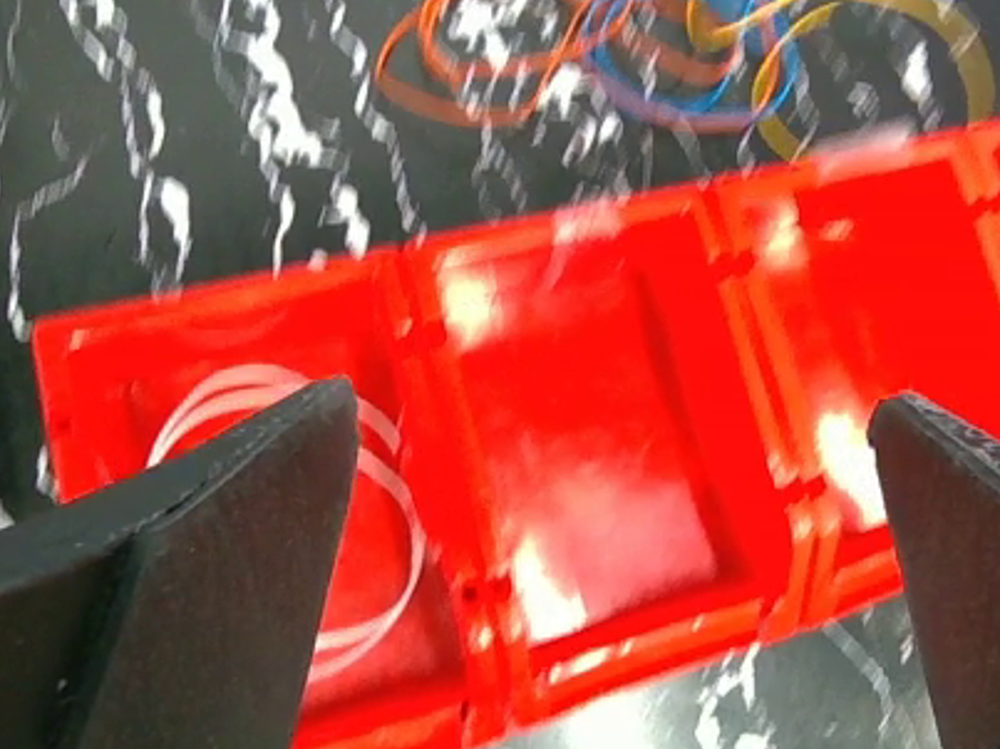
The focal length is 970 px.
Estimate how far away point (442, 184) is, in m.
0.438
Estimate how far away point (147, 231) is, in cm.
40.2
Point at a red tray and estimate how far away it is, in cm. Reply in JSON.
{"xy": [633, 390], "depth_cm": 42.8}
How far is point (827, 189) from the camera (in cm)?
40.8
